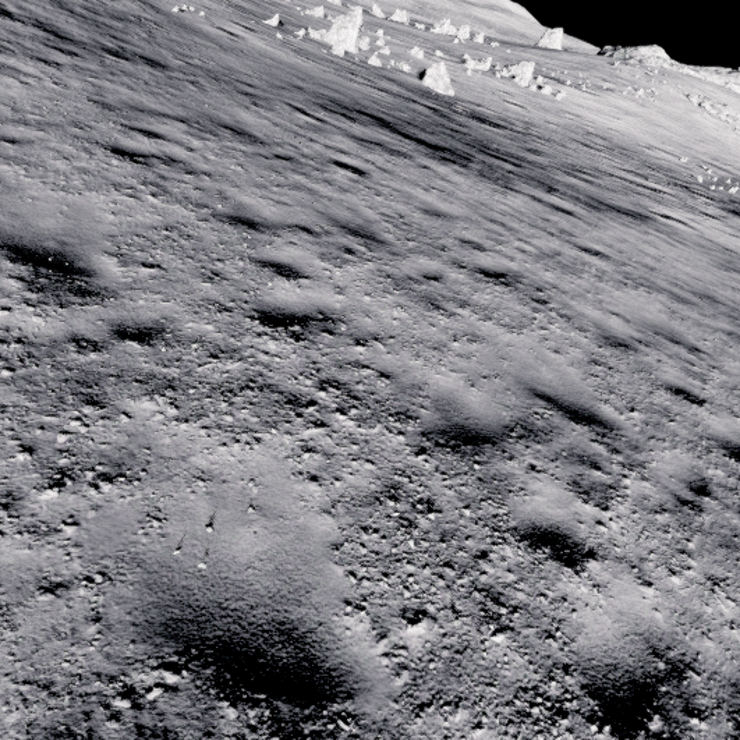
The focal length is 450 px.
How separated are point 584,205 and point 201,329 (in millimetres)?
13519

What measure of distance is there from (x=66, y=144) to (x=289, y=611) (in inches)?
267

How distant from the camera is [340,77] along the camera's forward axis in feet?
56.2

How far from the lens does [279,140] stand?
912cm

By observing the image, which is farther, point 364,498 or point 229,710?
point 364,498

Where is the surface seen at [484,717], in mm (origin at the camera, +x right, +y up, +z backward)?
(651, -1967, -2578)

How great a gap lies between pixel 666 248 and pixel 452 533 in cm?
1339

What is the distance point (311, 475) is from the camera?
339 cm

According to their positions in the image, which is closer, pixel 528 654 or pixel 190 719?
pixel 190 719

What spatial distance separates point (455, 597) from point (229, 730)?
152 centimetres

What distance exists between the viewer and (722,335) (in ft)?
28.5

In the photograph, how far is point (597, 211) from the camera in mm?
13711

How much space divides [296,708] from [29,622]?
1.40m

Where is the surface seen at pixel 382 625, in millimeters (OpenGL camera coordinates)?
(78, -1556, -2772)

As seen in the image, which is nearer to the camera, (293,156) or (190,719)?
(190,719)

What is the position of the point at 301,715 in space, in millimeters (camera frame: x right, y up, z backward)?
(-347, -1760, -2332)

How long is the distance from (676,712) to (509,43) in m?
71.3

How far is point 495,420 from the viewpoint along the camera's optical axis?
4.54 metres

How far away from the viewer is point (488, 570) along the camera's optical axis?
326 cm

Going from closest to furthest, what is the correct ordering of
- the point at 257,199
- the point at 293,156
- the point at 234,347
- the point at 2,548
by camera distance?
1. the point at 2,548
2. the point at 234,347
3. the point at 257,199
4. the point at 293,156

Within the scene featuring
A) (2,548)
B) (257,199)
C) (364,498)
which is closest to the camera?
(2,548)

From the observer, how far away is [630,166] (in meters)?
23.3

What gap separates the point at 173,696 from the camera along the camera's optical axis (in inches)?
88.0
